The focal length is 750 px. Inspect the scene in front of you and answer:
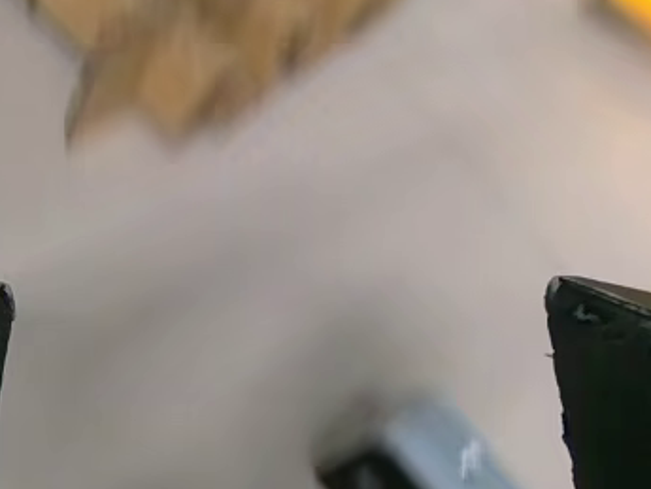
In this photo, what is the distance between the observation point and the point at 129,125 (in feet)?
0.756

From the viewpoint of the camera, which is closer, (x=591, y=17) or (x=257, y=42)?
(x=257, y=42)

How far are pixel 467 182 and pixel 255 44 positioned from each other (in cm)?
10.2

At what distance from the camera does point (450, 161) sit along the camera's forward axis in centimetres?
29.2

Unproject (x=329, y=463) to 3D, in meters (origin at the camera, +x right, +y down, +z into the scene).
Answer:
(0.001, 0.058, 0.201)

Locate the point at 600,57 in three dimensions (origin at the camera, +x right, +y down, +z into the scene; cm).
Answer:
(12.9, -8.9, 38.1)

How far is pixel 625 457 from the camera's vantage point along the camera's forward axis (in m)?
0.084

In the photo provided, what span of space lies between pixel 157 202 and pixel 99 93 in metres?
0.037

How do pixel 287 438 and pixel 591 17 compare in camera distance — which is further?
pixel 591 17

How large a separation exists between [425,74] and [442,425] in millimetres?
173

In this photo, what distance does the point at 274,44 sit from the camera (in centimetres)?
23.4

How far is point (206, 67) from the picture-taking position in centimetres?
20.7

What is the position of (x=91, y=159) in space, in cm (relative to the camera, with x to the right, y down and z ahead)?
(-7.0, -2.6, 21.7)

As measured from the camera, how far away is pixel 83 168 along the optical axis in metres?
0.214

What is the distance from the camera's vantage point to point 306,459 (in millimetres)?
202

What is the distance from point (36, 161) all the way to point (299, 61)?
4.13 inches

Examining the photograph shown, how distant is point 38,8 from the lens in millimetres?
225

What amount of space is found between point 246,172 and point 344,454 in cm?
9.5

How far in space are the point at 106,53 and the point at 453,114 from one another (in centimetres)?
15.4

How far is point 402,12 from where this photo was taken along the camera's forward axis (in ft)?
1.078
